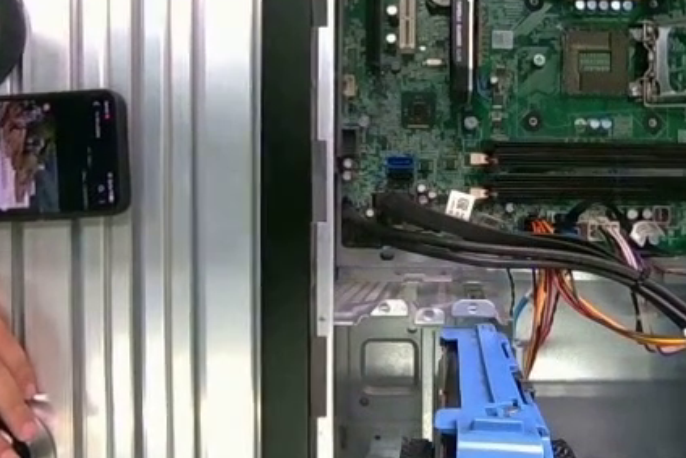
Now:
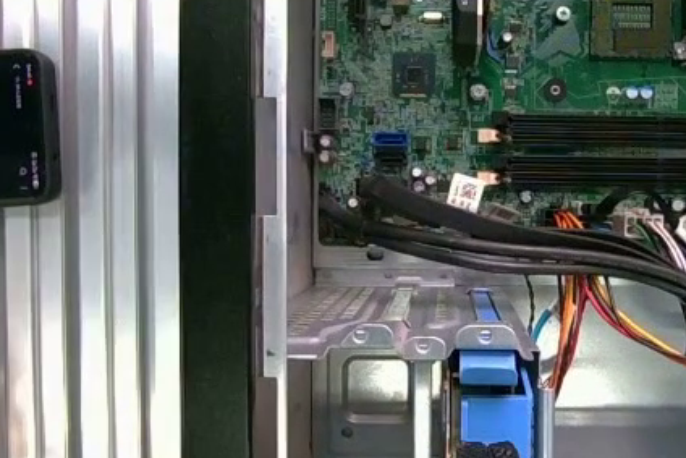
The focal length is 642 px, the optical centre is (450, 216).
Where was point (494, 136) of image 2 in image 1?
[483, 159]
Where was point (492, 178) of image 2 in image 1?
[482, 193]
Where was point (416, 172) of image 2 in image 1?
[421, 188]
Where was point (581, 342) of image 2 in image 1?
[555, 326]
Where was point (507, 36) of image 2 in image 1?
[494, 78]
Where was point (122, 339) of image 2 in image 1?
[178, 325]
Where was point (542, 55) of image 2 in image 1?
[523, 93]
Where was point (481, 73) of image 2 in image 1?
[473, 108]
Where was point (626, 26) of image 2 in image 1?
[590, 70]
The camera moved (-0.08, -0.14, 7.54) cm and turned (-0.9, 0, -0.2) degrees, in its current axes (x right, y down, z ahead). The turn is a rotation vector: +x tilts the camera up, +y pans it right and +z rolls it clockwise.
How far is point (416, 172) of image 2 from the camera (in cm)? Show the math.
In image 1: (421, 188)
Lens distortion: small
With the camera's turn undone = (421, 188) rotated by (0.9, 0, 0.2) degrees = (421, 178)
Parallax in y = 178 − 172 = 6 px, too small to triangulate
Depth by eye ≈ 31.4 cm
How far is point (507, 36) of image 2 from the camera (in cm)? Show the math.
In image 1: (494, 78)
Lens distortion: small
With the camera's turn undone = (494, 78) rotated by (0.9, 0, 0.2) degrees = (495, 68)
Parallax in y = 68 − 36 = 32 px
Pixels from centre = 68 − 216 = -148 px
Depth = (focal length × move down − pixels from centre × move ahead) ÷ parallax = (642 × (-0.14) − (-148) × 7.54) ÷ 32 = (-89.88 − (-1115.92)) ÷ 32 = 1026.04 ÷ 32 = 32.1 cm
